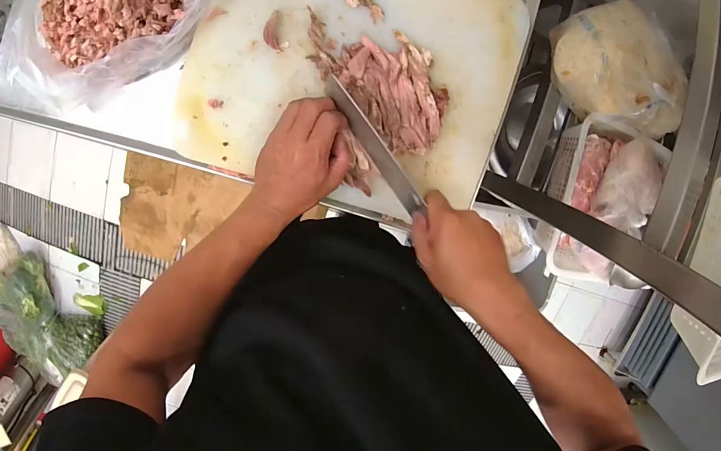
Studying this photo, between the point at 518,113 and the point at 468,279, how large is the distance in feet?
2.533

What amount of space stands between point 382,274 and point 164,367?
0.250 metres

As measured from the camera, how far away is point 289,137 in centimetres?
37.5

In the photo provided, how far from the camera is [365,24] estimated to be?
0.404 m

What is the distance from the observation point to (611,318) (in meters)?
1.818

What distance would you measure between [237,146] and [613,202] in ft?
1.959

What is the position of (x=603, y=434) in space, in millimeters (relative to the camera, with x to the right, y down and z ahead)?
(223, 189, 247)

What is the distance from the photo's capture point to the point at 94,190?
125.1 centimetres

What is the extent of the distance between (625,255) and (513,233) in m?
1.036

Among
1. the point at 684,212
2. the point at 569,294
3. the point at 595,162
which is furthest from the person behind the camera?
the point at 569,294

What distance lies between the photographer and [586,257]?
2.005 ft

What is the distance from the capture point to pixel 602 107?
0.527 meters

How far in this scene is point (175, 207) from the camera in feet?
4.294

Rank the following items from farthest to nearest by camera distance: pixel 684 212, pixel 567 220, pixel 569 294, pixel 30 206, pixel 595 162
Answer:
pixel 569 294 → pixel 30 206 → pixel 595 162 → pixel 567 220 → pixel 684 212

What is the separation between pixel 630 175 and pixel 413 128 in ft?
1.341

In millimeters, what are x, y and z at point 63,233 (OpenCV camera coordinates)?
(-1347, 26, 1302)

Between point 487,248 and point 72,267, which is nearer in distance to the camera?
point 487,248

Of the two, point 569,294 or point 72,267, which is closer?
point 72,267

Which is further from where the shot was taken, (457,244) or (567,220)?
(567,220)

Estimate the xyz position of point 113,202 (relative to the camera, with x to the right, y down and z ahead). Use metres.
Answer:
(-0.990, -0.096, 1.264)

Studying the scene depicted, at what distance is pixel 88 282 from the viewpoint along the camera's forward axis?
1.353 meters

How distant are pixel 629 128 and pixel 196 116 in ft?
2.262

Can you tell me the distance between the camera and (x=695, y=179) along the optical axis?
0.300 meters
